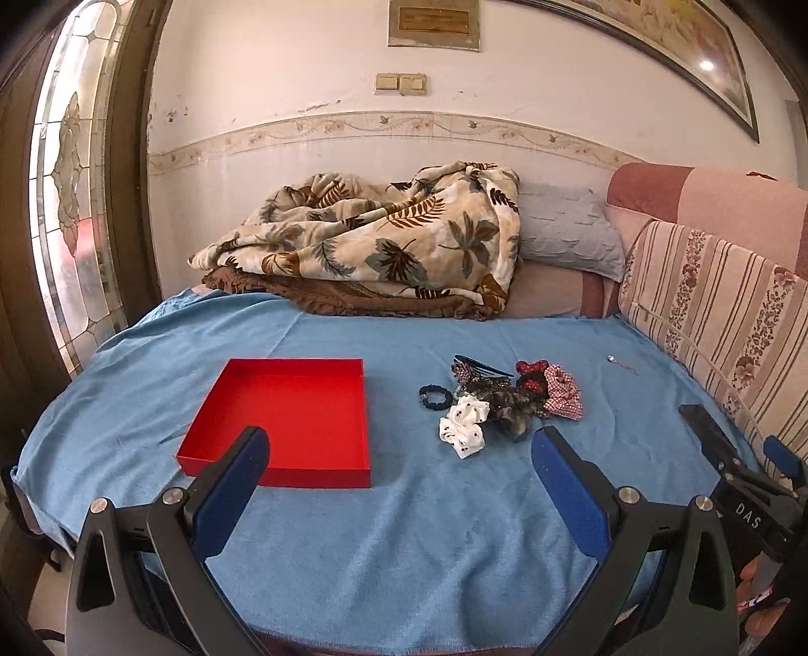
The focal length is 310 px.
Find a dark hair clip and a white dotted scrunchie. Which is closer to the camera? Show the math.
Dark hair clip: at (478, 366), depth ~ 49.5 cm
White dotted scrunchie: at (465, 426), depth ~ 35.3 cm
Compare the depths: 35.3 < 49.5
Answer: white dotted scrunchie
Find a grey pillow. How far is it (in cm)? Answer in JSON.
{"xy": [565, 232], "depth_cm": 72.6}
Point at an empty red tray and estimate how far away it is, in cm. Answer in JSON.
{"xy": [282, 419], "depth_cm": 41.1}
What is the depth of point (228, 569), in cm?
20.5
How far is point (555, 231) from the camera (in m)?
0.726
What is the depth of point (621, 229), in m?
0.770
